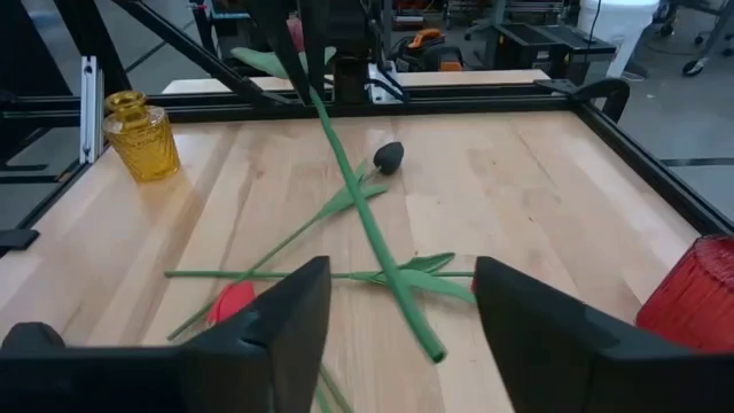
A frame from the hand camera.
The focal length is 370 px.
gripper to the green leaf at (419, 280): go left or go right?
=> Pretty sure it's right.
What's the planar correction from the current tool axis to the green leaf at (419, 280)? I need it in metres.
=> To center the green leaf at (419, 280) on the tool axis, the gripper moves 0.033 m to the right and 0.118 m down.
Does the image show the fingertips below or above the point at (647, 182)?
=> In the image, the fingertips are below the point at (647, 182).
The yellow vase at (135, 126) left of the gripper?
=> Yes.
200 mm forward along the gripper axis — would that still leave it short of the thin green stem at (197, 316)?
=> No.
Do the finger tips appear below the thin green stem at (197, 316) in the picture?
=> No.
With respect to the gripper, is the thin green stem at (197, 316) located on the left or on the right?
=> It's left for the thin green stem at (197, 316).
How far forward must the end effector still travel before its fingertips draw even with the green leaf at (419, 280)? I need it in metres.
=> About 0.187 m along the axis.
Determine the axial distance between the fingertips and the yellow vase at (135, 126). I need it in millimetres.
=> Still 344 mm.
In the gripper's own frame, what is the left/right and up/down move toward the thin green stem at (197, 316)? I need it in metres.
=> It's 0.157 m to the left and 0.141 m down in the gripper's frame.
